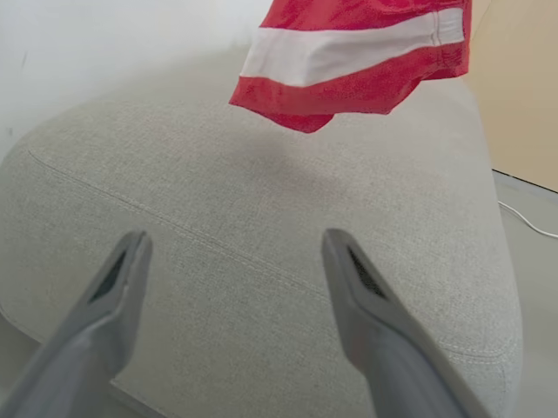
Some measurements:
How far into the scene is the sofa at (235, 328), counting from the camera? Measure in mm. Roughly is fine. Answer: 369
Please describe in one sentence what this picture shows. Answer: The picture shows two grey gripper fingers in front of a grey upholstered seat, with a red and white striped cloth near the top of the view.
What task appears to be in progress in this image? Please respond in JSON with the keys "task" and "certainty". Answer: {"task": "picking up or placing a red and white cloth over a grey upholstered surface", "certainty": "moderate"}
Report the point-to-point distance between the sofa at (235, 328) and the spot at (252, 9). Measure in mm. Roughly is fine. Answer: 1049
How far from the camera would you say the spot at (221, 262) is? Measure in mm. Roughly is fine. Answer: 371
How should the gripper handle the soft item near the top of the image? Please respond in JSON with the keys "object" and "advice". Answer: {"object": "red and white striped cloth", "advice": "Pinch a fold of the fabric gently between the fingers and lift it slowly so that it does not snag or slip."}
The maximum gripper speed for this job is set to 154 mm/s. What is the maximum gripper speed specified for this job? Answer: The maximum gripper speed is 154 mm/s.
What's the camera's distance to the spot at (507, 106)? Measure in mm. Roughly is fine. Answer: 1493
